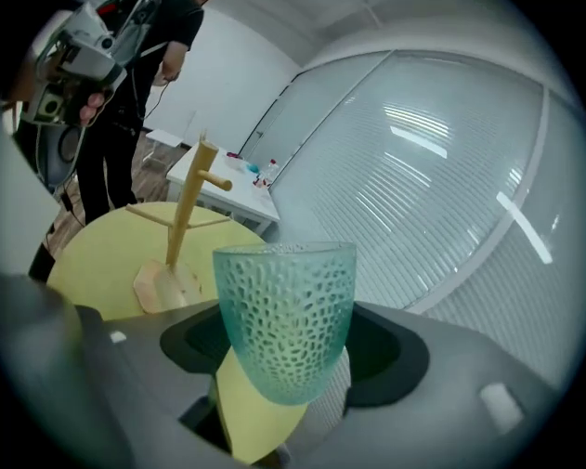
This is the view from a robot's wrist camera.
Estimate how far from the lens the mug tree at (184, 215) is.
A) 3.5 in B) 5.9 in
B)
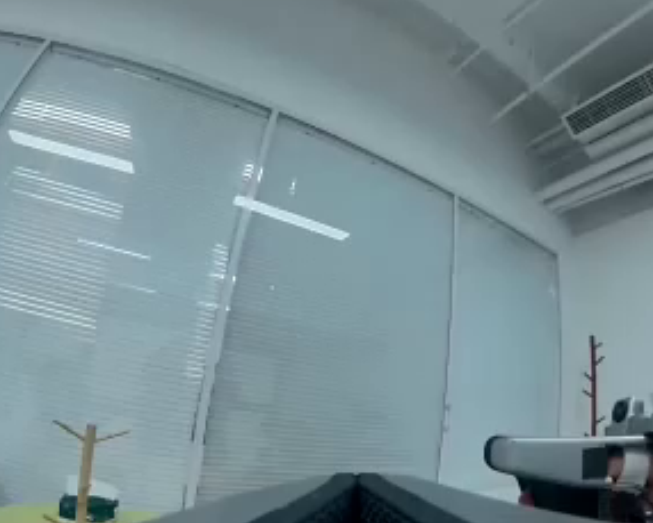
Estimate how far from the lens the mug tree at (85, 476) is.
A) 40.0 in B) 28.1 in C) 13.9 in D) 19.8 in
D)
